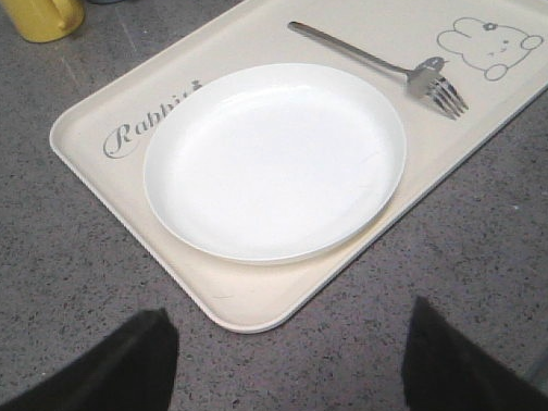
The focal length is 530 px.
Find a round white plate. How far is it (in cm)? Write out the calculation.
Position in the image: (281, 158)
Edge pixels: (145, 163), (403, 163)
Size in pixels = 403 − 145 = 258 px
Physical size ≈ 18.0 cm
Distance from the camera = focal length × physical size / size in pixels = 530 × 18.0 / 258 = 37.0 cm
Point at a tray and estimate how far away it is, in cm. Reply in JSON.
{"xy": [505, 41], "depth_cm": 43.5}
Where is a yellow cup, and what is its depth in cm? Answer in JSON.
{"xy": [44, 16], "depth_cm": 50.1}
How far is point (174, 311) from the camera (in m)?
0.330
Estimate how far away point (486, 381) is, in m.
0.085
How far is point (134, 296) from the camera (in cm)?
34.1
